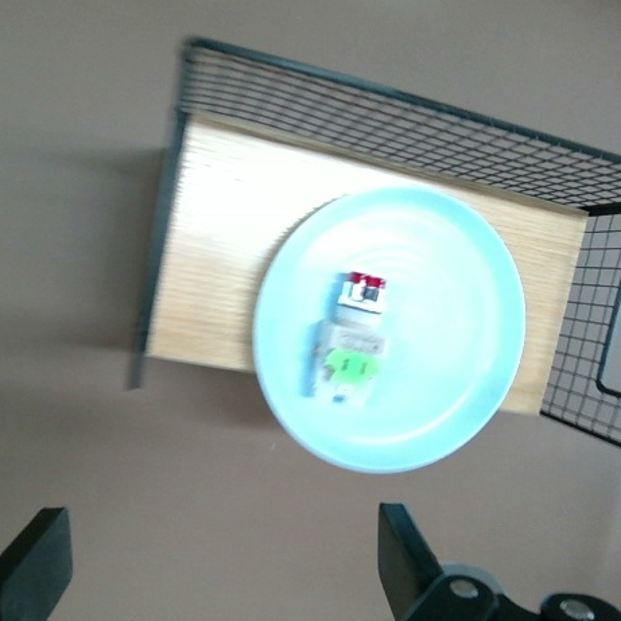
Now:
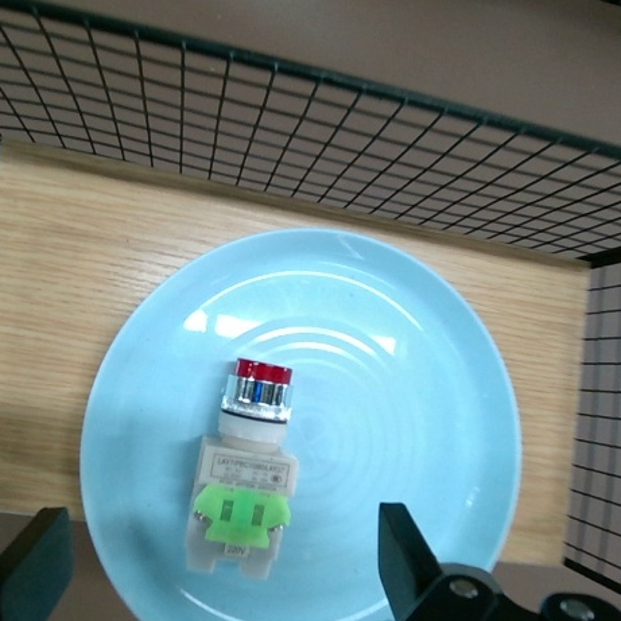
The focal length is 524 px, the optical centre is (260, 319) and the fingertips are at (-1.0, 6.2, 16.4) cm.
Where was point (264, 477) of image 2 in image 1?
[369, 346]
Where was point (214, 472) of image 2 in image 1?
[339, 342]
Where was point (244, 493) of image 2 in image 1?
[356, 355]
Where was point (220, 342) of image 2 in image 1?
[337, 259]
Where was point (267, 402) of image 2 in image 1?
[370, 300]
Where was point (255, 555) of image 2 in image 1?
[357, 393]
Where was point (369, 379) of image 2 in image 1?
[433, 287]
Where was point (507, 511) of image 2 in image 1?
[509, 378]
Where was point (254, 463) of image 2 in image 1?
[363, 337]
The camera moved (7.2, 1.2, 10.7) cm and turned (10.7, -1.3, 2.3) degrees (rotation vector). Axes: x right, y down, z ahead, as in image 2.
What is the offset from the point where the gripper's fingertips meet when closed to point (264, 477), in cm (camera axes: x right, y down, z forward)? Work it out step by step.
Match in image 1: (369, 346)
Lens distortion: small
Without the rotation = (369, 346) rotated by (-10.7, 1.3, -2.3) degrees = (388, 442)
Shift in x = 388 − 264 = 124 px
Pixels from centre = 388 − 260 = 128 px
Depth = (focal length × move right − pixels from centre × move ahead) / shift = (524 × 7.2 − 128 × 10.7) / 124 = (3772.8 − 1369.6) / 124 = 2403.2 / 124 = 19.4 cm
Right of the camera = (x − centre x) × depth / focal length = (264 − 260) × 19.4 / 524 = 0.1 cm
Down from the camera = (y − centre y) × depth / focal length = (477 − 319) × 19.4 / 524 = 5.8 cm
From the fingertips = (right, down, depth) − fingertips = (0.1, 5.8, 19.4) − (-1.0, 6.2, 16.4) = (1.1, -0.4, 3.0) cm
Is that point where the fingertips would close? no
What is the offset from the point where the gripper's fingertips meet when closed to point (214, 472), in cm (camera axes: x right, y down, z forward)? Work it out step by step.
Match in image 1: (339, 342)
Lens distortion: small
Without the rotation = (339, 342) rotated by (-10.7, 1.3, -2.3) degrees = (356, 439)
Shift in x = 356 − 214 = 142 px
Pixels from centre = 356 − 260 = 96 px
Depth = (focal length × move right − pixels from centre × move ahead) / shift = (524 × 7.2 − 96 × 10.7) / 142 = (3772.8 − 1027.2) / 142 = 2745.6 / 142 = 19.3 cm
Right of the camera = (x − centre x) × depth / focal length = (214 − 260) × 19.3 / 524 = -1.7 cm
Down from the camera = (y − centre y) × depth / focal length = (472 − 319) × 19.3 / 524 = 5.6 cm
From the fingertips = (right, down, depth) − fingertips = (-1.7, 5.6, 19.3) − (-1.0, 6.2, 16.4) = (-0.7, -0.6, 2.9) cm
Is that point where the fingertips would close? no
